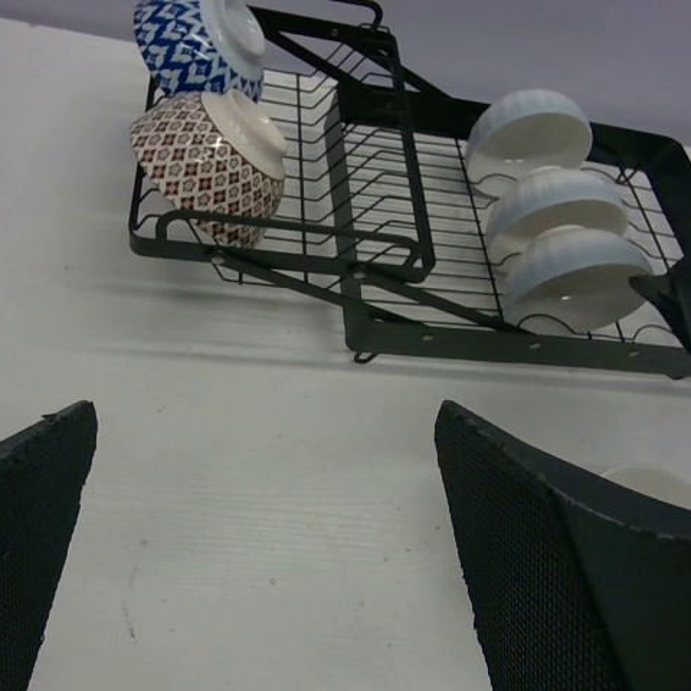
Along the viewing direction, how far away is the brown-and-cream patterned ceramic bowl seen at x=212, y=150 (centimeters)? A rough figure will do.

I'd estimate 34 centimeters.

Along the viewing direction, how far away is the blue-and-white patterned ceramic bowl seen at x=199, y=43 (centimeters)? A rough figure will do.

I'd say 40 centimeters.

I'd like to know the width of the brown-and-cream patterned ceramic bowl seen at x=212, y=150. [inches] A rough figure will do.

Maybe 4 inches.

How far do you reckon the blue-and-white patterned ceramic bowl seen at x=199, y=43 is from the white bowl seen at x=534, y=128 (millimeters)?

Around 333 millimeters, point to point.

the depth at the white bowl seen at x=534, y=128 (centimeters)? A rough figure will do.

Close to 54 centimeters.

